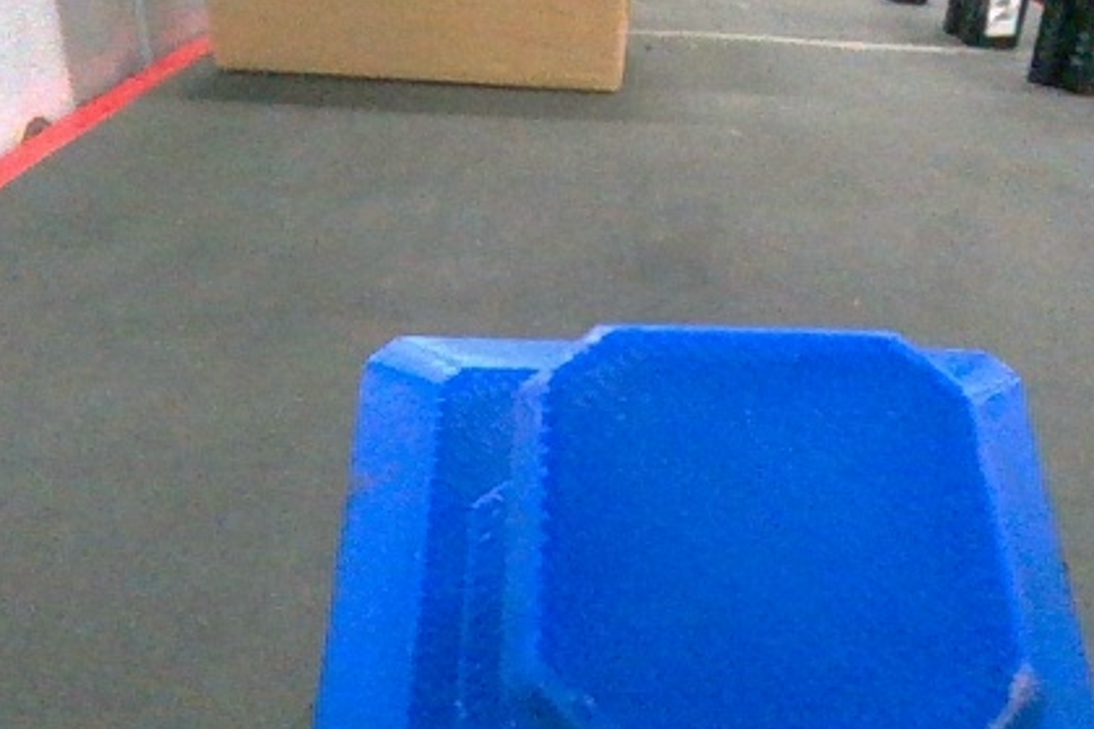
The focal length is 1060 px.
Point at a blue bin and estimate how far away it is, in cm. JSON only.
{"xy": [816, 576], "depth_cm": 6.3}
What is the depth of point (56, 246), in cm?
74.6
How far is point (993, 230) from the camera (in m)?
0.85
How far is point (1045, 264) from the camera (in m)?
0.79
